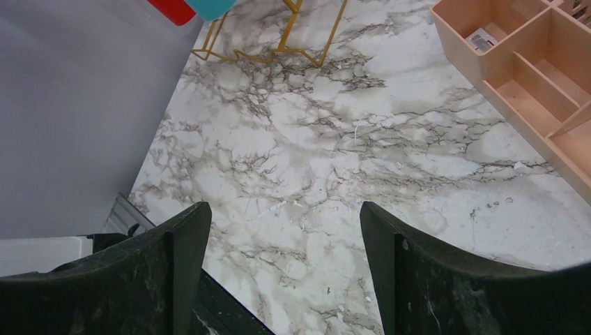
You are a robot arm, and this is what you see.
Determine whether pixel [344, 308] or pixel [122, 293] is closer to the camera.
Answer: pixel [122, 293]
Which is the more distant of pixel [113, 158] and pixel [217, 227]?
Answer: pixel [113, 158]
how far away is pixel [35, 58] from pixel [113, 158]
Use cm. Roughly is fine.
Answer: 25 centimetres
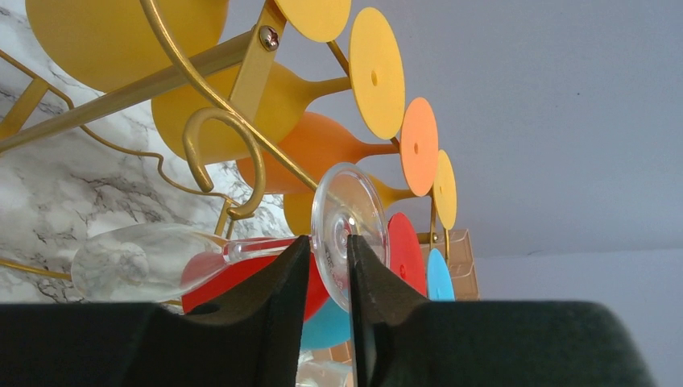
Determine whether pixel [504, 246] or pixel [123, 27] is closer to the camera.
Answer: pixel [123, 27]
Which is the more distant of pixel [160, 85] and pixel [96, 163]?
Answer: pixel [96, 163]
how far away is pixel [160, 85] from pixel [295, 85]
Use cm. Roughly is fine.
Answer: 9 centimetres
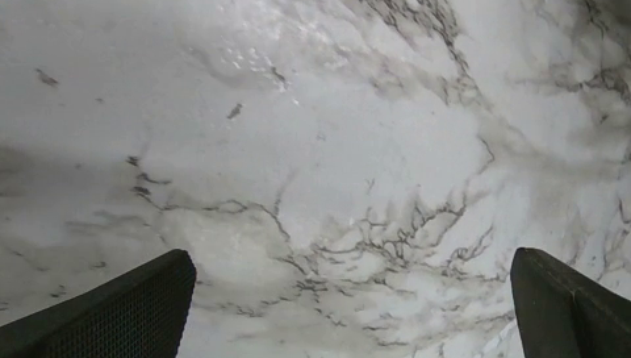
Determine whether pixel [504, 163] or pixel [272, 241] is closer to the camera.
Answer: pixel [272, 241]
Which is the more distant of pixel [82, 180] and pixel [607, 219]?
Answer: pixel [607, 219]
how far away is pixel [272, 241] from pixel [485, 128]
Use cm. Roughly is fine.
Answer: 11 centimetres
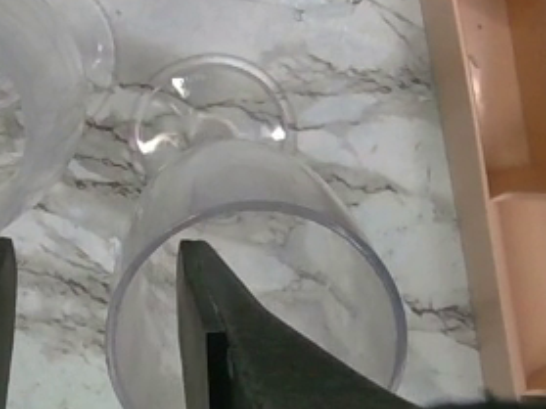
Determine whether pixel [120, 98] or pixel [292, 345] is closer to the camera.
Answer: pixel [292, 345]
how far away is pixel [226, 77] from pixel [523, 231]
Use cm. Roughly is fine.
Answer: 13 centimetres
